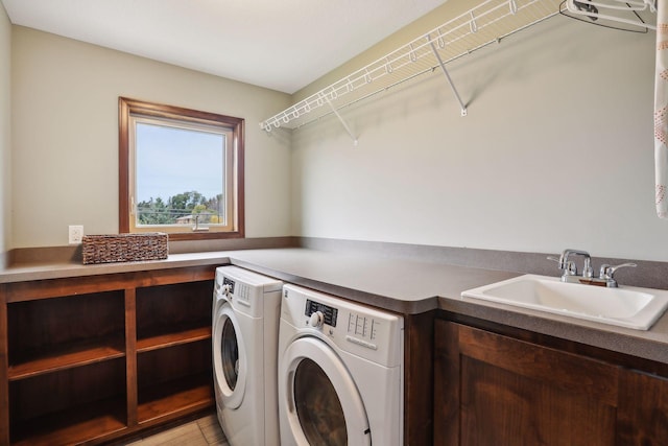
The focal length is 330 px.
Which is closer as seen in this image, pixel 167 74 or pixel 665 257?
pixel 665 257

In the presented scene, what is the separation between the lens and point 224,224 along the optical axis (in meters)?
2.65

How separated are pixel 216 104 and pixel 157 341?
1.70m

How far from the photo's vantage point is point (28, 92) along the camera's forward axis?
1.87 metres

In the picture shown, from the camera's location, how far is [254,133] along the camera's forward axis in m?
2.71

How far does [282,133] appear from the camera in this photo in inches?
113

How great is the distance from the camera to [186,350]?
2336 mm

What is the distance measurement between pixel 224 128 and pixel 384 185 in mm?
1420

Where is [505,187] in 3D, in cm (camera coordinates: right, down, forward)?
(77, -16, 148)

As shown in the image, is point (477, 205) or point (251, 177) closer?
point (477, 205)

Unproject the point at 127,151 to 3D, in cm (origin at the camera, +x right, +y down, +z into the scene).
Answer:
(-136, -47, 218)

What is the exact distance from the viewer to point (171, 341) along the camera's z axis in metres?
1.97

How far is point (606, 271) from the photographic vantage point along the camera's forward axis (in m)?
1.09

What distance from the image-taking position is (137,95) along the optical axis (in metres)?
2.20

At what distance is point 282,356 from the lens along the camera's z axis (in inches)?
54.0

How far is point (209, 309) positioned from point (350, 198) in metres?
1.29

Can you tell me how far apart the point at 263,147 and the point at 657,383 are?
2619 mm

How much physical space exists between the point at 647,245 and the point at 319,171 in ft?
6.36

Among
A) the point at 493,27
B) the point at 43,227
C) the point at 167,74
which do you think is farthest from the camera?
the point at 167,74

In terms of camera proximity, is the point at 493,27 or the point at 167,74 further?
the point at 167,74

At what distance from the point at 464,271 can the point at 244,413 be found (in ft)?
3.95

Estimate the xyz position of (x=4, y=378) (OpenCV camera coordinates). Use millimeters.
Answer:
(-1489, 703, 1499)

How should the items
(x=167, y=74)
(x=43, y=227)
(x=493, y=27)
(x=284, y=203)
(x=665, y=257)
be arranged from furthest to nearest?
(x=284, y=203)
(x=167, y=74)
(x=43, y=227)
(x=493, y=27)
(x=665, y=257)
